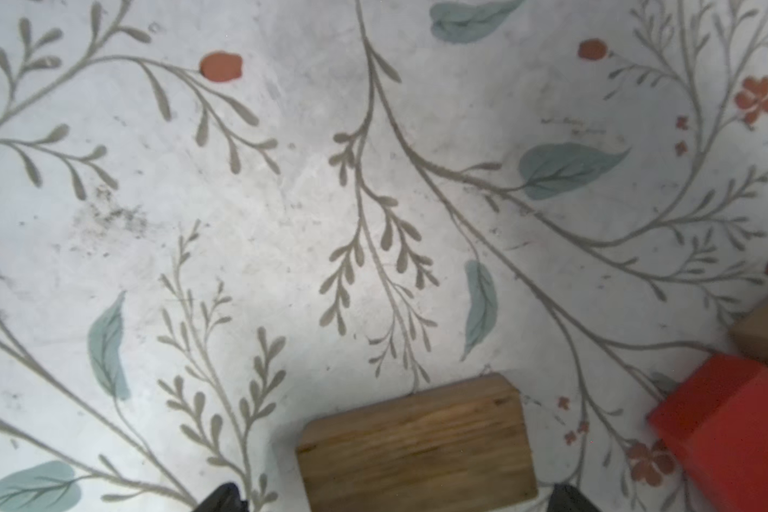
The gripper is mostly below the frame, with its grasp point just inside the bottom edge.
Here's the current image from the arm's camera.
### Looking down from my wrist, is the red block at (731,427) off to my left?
no

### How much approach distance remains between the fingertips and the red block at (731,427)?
approx. 1.1 cm

